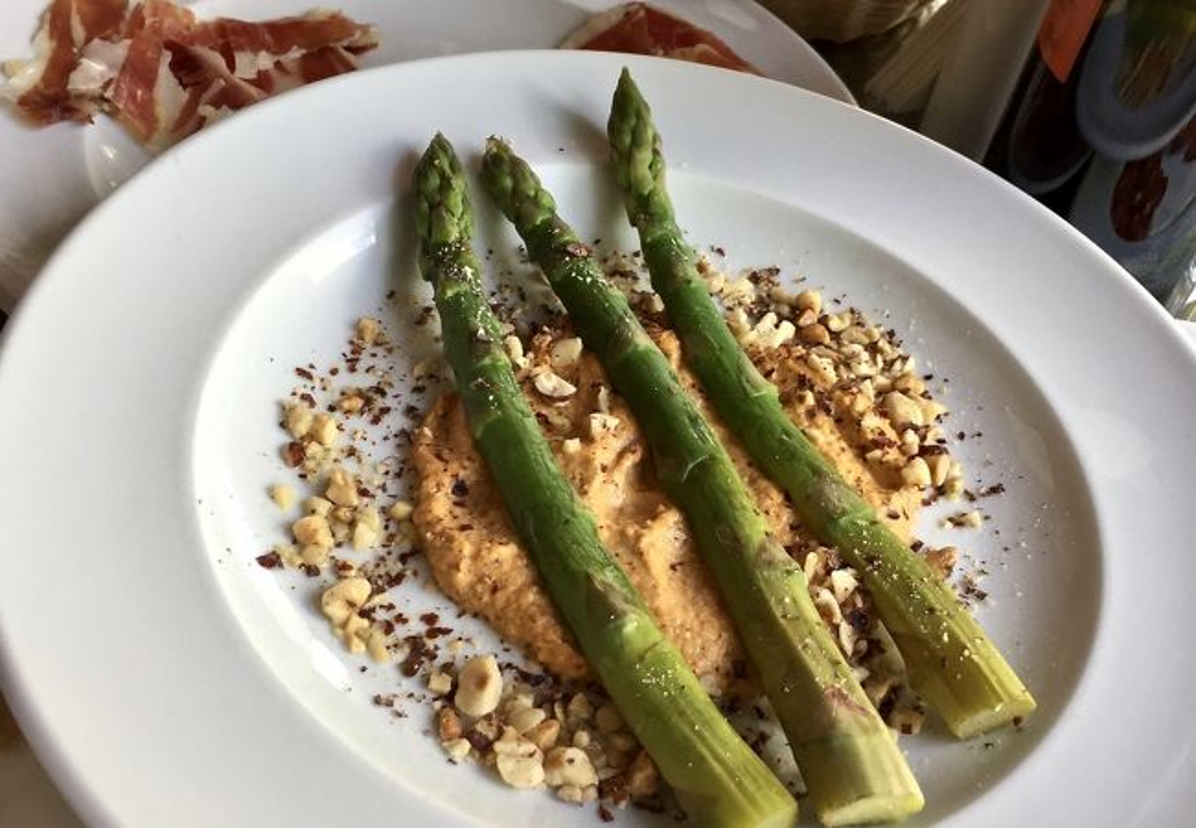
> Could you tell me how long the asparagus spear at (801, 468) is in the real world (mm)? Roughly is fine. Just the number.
155
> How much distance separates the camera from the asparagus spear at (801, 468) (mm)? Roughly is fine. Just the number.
399
